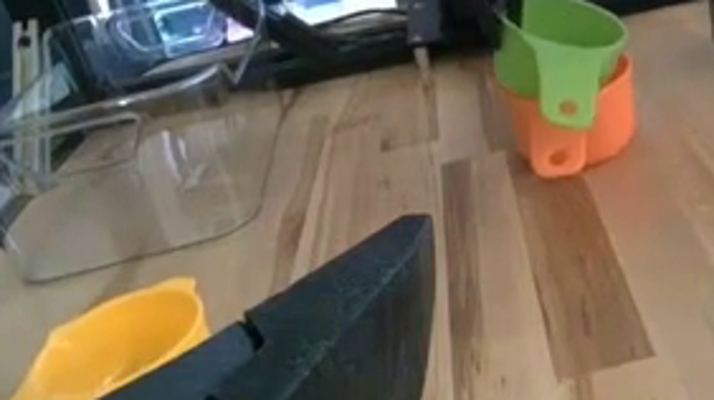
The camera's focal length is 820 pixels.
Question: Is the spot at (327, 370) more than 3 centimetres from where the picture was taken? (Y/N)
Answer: Y

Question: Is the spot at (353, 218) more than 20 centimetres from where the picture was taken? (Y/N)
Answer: Y

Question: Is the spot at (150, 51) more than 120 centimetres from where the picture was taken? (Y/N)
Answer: N

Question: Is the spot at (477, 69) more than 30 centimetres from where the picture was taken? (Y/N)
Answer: Y

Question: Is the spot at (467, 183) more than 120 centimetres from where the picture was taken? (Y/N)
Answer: N

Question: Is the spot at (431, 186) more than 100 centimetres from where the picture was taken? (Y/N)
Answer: N

